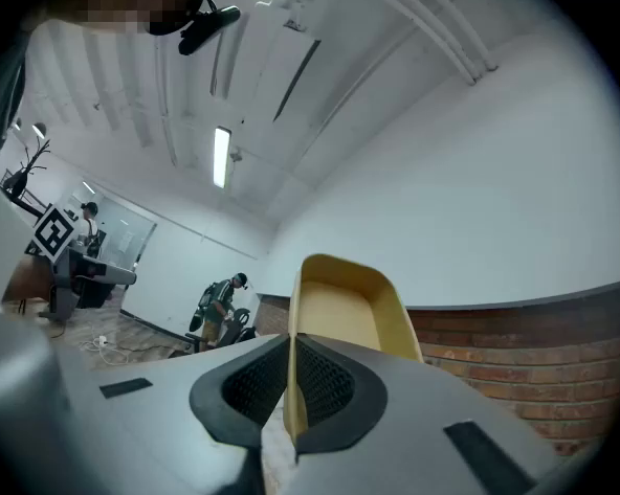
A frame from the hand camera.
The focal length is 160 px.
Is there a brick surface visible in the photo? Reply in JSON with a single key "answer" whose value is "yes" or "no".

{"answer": "yes"}

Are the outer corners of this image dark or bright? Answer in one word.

Dark

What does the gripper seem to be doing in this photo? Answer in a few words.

Holding a yellow container

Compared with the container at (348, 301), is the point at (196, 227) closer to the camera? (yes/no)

no

